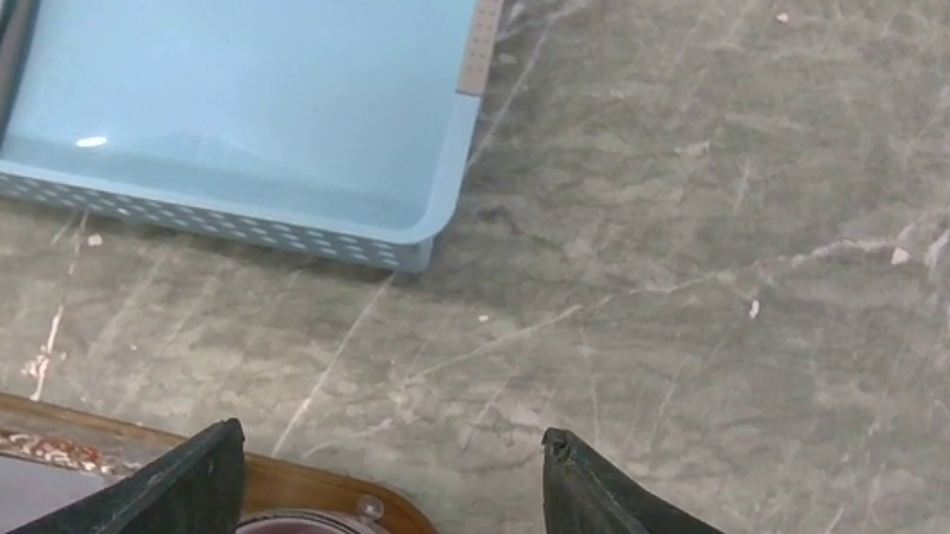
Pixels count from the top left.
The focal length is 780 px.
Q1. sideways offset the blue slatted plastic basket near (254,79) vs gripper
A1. Should be 8 centimetres to the left.

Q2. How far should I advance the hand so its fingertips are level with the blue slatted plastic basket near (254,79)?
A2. 28 centimetres from the fingertips.

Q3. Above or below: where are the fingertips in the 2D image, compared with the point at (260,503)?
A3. The fingertips appear above the point at (260,503) in the 2D image.

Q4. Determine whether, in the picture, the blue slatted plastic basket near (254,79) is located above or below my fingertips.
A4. In the picture, the blue slatted plastic basket near (254,79) is above the fingertips.

